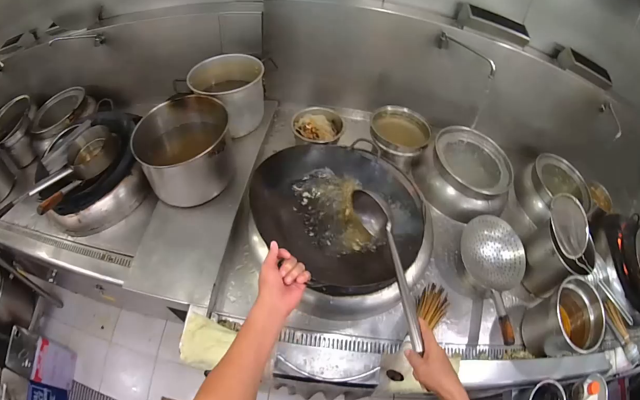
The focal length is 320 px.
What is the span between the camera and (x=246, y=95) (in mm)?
1046

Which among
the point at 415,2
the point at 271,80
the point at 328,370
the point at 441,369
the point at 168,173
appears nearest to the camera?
the point at 441,369

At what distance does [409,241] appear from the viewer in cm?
77.0

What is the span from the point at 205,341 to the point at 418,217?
656 mm

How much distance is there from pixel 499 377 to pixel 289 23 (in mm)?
1490

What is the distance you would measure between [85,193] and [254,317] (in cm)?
86.8

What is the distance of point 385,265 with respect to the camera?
0.773 m

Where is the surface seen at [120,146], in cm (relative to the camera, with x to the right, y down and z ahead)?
(-75.2, -21.7, 103.1)

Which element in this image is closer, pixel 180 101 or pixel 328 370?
pixel 328 370

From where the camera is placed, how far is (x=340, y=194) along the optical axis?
3.017 feet

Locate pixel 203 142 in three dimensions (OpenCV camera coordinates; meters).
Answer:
(-0.405, -0.207, 1.056)

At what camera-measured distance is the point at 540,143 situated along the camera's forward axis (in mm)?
1376

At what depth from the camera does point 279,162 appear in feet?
2.705

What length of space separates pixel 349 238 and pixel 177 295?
19.47 inches

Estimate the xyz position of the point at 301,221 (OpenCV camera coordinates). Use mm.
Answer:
(-49, 57, 841)

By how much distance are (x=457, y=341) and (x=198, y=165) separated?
2.988ft

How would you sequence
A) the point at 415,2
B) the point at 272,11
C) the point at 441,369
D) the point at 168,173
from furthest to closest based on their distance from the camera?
the point at 272,11, the point at 415,2, the point at 168,173, the point at 441,369

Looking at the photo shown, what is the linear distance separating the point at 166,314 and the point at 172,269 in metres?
0.883

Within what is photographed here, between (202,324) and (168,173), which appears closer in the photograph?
(202,324)

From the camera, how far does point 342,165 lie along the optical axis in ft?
3.078

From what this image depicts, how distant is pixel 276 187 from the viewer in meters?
0.828

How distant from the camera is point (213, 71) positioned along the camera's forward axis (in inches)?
45.45
